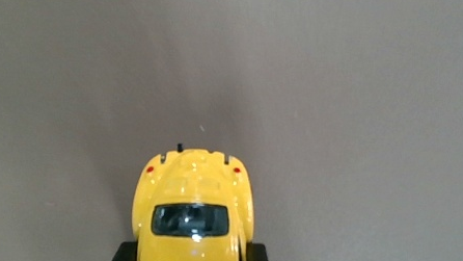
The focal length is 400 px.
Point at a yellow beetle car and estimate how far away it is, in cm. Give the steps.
Location: (192, 212)
Edges: (137, 257), (245, 257)
Apparent span = 245 - 137 = 108 px
True span ~ 3.9 cm
Distance = focal length * true span / apparent span = 400 * 3.9 / 108 = 14.4 cm
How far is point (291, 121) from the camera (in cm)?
19.1
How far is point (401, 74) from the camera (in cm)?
18.8
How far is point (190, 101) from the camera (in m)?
0.192
